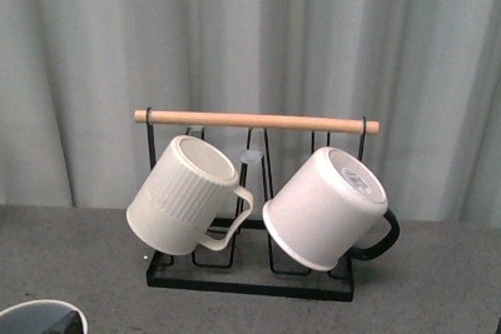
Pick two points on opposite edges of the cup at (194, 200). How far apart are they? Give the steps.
Real size ~ 11.5 cm
Endpoints: (161, 250), (224, 156)
Size in the image = sqrt((224 - 161)**2 + (250 - 156)**2) = 113 px
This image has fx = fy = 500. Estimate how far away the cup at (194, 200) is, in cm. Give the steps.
Distance = focal length * real size / size in the image = 500 * 11.5 / 113 = 50.9 cm
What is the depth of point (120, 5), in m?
0.554
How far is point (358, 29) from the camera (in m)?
0.564
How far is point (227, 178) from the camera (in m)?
0.481
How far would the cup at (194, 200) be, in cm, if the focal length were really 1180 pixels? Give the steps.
Distance = focal length * real size / size in the image = 1180 * 11.5 / 113 = 120.1 cm
